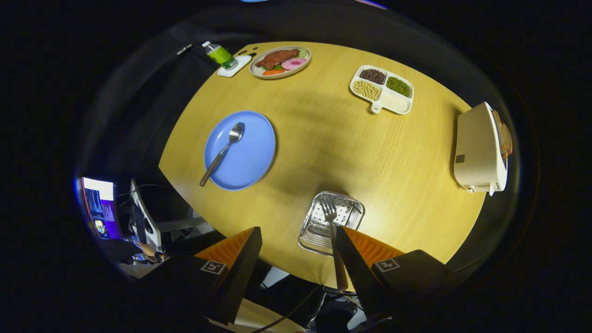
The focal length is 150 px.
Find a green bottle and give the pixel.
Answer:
[220,55]

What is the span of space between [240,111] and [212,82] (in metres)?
0.321

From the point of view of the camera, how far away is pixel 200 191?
0.364 m

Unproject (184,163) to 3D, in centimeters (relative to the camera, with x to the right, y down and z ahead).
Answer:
(-37.5, -3.3, 39.2)

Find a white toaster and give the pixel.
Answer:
(480, 149)

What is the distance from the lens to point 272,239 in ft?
0.989

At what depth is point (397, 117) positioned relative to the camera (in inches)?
10.75

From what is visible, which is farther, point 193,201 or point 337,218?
point 193,201

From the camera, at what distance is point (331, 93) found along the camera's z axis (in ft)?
1.031

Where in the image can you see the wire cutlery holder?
[319,231]

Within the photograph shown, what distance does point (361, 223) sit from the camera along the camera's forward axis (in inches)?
10.42

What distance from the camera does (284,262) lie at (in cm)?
29.0

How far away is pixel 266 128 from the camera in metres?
0.325

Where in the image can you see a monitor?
[101, 207]

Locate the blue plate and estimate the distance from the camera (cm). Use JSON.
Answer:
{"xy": [252, 159], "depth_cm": 32.7}

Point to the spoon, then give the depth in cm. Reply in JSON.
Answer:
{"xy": [225, 150], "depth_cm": 34.0}

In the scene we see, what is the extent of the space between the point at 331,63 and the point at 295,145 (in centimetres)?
32.3

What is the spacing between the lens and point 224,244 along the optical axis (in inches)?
3.94

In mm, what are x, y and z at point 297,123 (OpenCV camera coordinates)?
(-4, -126, 320)

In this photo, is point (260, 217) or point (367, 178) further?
point (260, 217)

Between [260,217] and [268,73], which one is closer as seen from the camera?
[260,217]

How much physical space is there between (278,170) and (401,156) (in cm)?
26.5

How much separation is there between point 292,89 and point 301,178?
0.265 m
